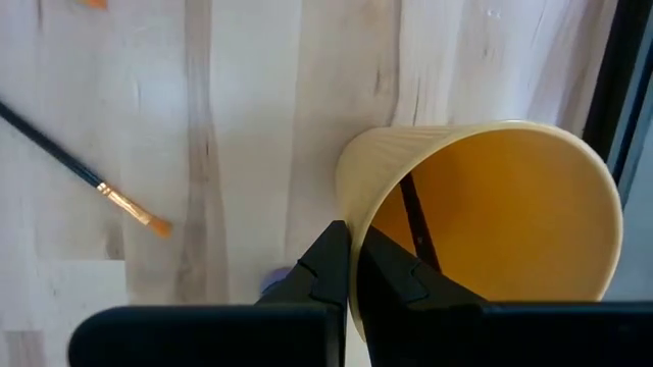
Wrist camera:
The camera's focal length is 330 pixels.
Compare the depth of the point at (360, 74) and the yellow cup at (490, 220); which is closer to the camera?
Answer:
The yellow cup at (490, 220) is the nearer one.
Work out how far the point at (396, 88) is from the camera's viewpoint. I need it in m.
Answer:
Maybe 0.183 metres.
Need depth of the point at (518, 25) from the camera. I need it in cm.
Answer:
Approximately 18.5 centimetres.
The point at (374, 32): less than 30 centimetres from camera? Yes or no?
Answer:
Yes.
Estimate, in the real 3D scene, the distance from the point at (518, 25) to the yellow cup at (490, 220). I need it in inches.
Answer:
That's roughly 4.8 inches.
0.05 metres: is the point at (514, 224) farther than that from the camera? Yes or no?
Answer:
Yes.
